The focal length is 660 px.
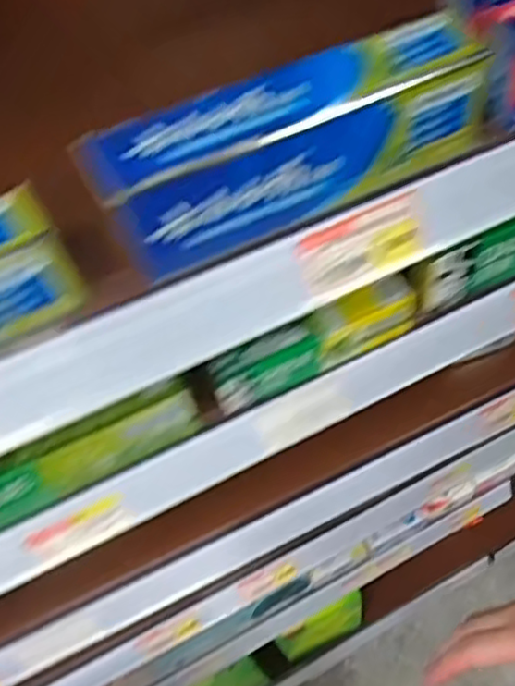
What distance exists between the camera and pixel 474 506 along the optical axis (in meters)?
1.088

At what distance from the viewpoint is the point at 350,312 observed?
0.471 metres

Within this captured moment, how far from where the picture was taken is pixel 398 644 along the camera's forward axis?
1.443m

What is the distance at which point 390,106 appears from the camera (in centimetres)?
32.9

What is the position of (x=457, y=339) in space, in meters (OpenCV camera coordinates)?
(0.158, -0.001, 0.511)

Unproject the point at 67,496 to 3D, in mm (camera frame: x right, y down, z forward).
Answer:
(-119, 103, 450)

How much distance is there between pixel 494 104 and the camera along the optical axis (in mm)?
375

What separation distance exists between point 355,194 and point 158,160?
3.94 inches

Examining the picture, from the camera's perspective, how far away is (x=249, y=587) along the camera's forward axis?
2.498 feet

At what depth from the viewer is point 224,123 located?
326mm

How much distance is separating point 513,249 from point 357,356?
140mm

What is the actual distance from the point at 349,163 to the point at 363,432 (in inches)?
11.43

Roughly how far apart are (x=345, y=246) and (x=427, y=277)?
0.426 ft

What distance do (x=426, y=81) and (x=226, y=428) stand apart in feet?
0.825

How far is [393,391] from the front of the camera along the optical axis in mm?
517

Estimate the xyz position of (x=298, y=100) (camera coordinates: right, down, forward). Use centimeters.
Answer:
(2.2, -10.3, 32.4)

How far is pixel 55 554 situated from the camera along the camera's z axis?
1.523 ft
